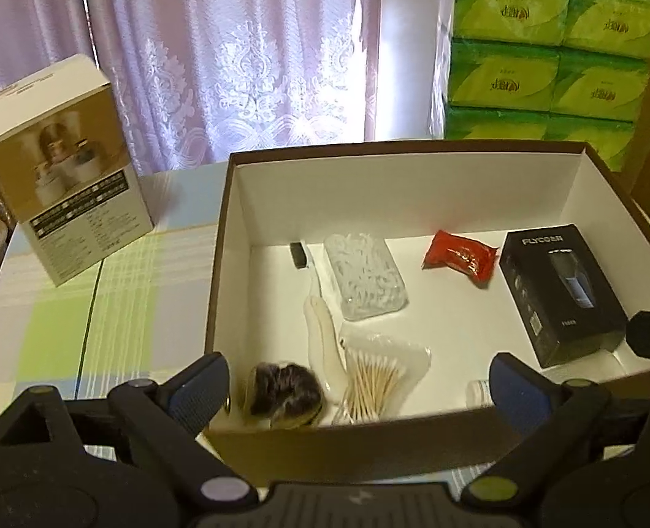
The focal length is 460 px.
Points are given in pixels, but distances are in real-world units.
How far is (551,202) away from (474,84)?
15.5cm

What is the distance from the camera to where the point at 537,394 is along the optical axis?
3.91 inches

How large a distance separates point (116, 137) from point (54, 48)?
38.92 inches

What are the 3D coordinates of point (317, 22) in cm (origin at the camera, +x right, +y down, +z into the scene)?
(-3.2, -69.0, 118.4)

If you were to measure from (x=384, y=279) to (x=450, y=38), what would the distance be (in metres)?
0.265

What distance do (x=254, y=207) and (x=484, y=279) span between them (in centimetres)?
22.3

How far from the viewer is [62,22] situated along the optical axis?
3.207 ft

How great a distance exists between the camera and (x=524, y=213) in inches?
17.40

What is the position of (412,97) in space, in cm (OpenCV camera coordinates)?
(26.8, -52.2, 134.7)

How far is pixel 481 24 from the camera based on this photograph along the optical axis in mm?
411

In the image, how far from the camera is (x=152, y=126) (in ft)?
4.246

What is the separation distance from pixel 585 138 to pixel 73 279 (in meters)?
0.619

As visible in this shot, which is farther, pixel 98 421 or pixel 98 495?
pixel 98 421

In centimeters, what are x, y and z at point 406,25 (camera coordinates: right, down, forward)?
(22.3, -68.0, 116.4)

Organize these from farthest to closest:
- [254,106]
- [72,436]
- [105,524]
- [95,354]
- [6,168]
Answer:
[254,106]
[95,354]
[6,168]
[72,436]
[105,524]

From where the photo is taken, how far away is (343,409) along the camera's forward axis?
33.8 centimetres

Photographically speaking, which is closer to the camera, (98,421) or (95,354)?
(98,421)

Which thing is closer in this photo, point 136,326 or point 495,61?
point 136,326

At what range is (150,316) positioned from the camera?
0.406 meters

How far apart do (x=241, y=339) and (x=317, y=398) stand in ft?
0.239

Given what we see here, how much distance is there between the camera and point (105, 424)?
0.284 ft

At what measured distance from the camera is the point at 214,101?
1.333 meters

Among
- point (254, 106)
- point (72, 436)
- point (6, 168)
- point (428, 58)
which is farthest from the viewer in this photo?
point (254, 106)
